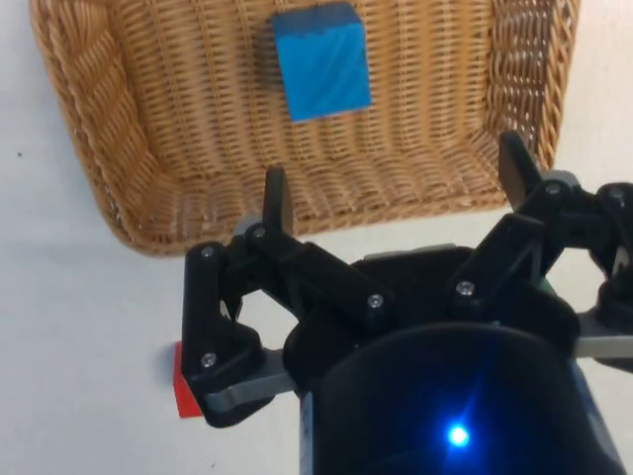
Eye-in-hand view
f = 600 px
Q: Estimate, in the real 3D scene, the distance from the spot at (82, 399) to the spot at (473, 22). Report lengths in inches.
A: Approx. 18.6 in.
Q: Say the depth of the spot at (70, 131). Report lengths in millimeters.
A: Approx. 347 mm.
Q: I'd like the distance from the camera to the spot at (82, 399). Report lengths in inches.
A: Approx. 22.6 in.
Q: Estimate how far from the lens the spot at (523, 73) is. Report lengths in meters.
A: Approx. 0.389 m.
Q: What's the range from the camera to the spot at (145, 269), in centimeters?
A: Approx. 49.3 cm.
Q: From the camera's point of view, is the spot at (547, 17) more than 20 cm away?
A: Yes.
